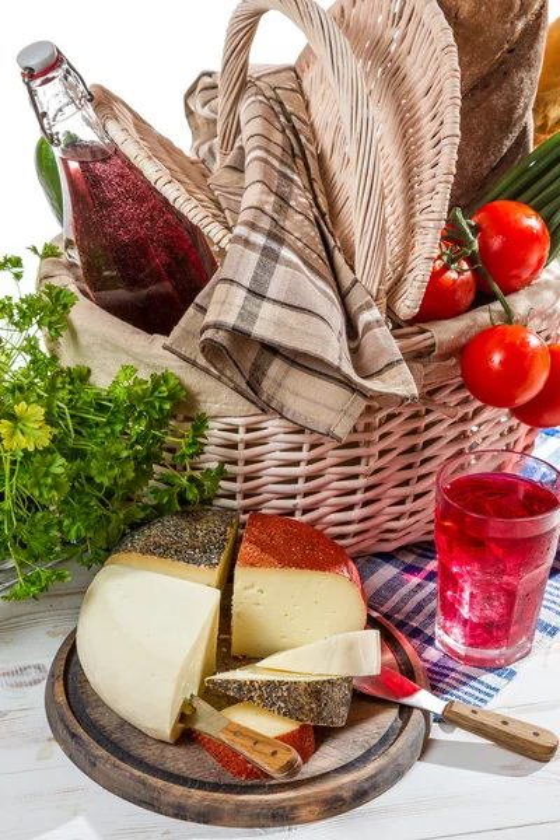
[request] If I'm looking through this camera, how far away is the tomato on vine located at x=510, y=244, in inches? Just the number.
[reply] 45.8
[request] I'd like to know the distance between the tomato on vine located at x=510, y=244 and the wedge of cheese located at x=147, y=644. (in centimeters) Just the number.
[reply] 42.6
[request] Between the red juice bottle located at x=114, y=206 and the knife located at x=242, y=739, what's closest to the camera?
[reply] knife
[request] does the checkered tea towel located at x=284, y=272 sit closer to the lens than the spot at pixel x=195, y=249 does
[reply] yes
